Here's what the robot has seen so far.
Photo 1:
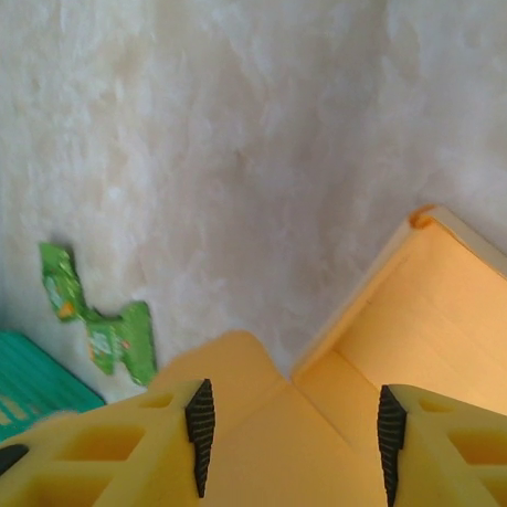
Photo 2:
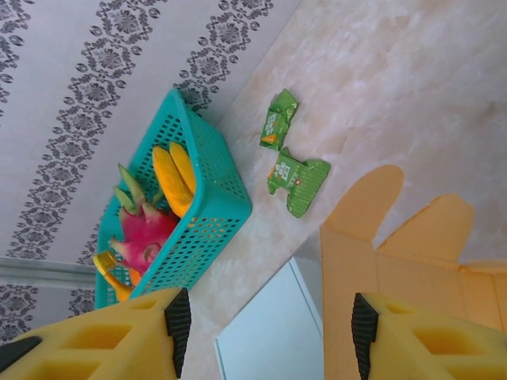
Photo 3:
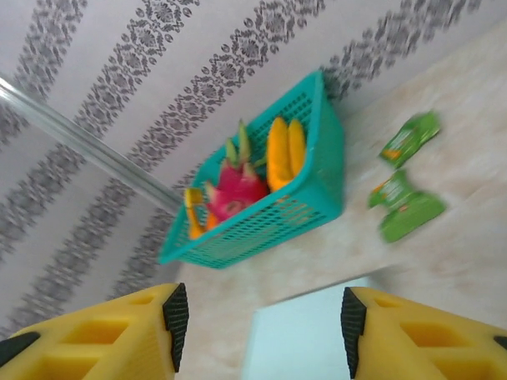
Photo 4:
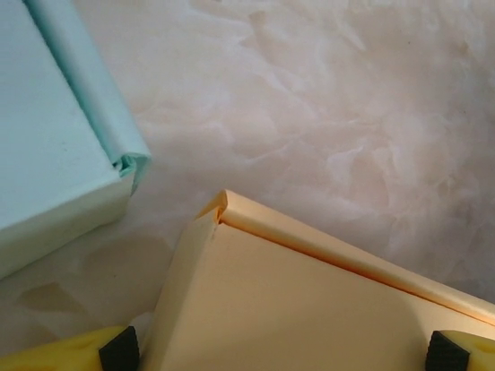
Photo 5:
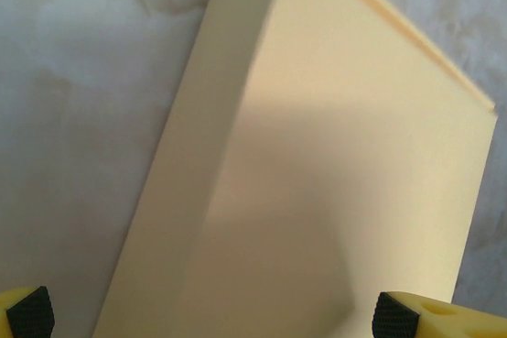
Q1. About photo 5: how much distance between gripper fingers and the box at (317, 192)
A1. around 40 mm

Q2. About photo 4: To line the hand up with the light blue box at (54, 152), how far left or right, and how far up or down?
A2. left: 40 mm, up: 55 mm

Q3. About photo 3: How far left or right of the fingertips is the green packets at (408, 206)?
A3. right: 151 mm

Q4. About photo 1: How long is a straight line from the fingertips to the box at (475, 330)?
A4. around 139 mm

